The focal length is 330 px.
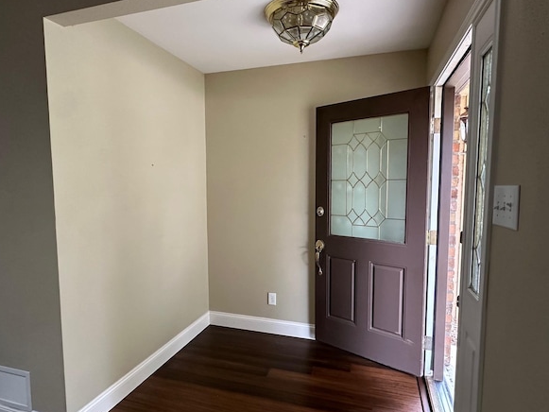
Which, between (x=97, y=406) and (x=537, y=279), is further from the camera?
(x=97, y=406)

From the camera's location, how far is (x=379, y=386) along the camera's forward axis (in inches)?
92.0

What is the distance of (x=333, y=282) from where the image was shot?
287cm

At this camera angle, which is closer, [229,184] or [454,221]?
[454,221]

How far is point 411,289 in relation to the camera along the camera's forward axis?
8.03 feet

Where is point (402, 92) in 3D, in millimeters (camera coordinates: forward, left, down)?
(2427, -906, -809)

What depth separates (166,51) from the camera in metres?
2.65

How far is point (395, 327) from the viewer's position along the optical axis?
2539 mm

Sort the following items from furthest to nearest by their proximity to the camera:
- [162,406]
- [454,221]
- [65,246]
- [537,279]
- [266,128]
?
[266,128]
[454,221]
[162,406]
[65,246]
[537,279]

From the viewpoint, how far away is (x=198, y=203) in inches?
125

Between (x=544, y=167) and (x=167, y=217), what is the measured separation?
7.96 feet

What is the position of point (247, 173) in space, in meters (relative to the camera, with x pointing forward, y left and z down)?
(3.15, 0.26, -0.31)

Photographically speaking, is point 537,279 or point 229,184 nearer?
point 537,279

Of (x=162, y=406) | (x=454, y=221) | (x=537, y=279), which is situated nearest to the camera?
(x=537, y=279)

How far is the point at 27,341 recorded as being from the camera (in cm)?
183

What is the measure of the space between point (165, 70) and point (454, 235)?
8.53 ft

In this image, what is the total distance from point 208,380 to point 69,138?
6.10 feet

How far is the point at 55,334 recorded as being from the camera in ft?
5.80

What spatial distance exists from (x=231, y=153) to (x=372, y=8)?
166cm

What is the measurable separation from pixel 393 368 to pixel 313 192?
154cm

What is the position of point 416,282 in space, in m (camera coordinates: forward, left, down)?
(2.42, -1.02, 0.55)

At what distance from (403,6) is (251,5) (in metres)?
0.90

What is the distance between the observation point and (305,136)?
9.76ft
